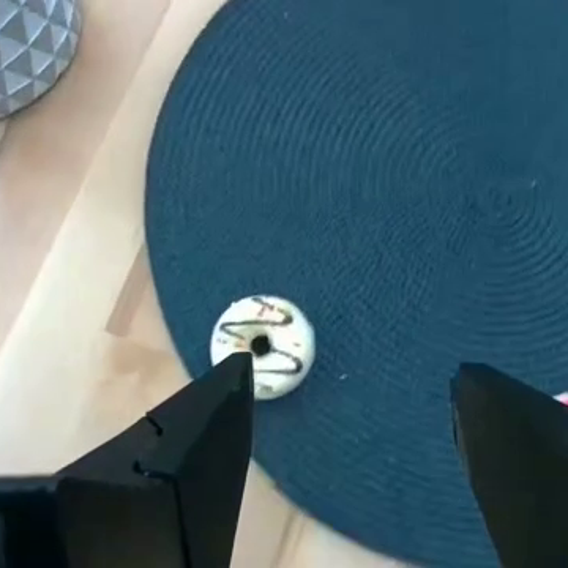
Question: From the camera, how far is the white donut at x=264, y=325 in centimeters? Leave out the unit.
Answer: 24.3

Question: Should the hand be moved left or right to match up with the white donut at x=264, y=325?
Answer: left

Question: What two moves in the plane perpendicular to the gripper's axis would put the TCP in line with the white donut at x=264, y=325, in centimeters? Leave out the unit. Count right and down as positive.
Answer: (-3.3, 4.4)

